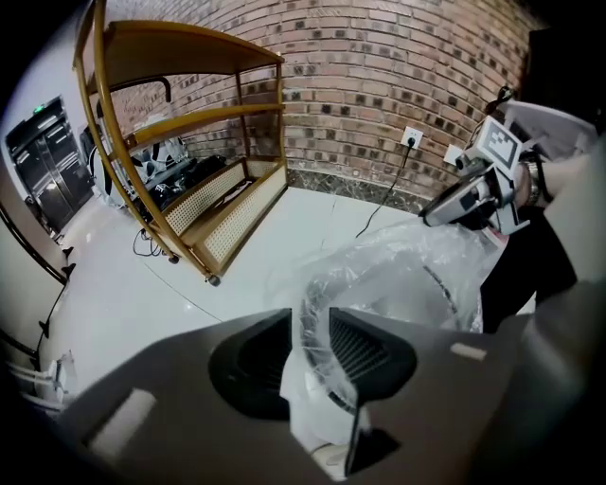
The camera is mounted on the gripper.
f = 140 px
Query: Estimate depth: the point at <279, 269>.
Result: roughly 19.2 inches
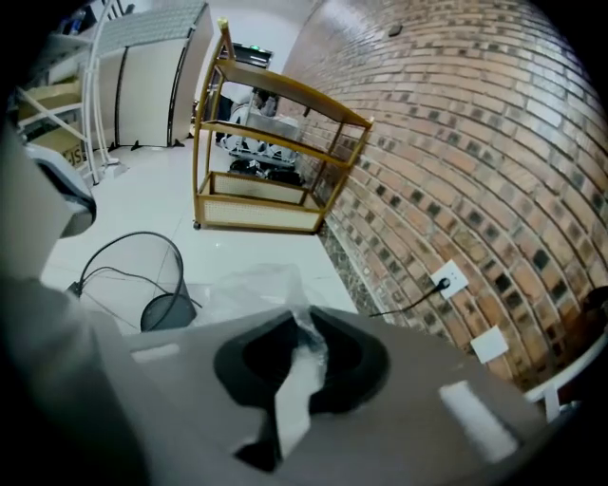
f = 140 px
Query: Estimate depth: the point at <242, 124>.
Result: roughly 37.6 inches
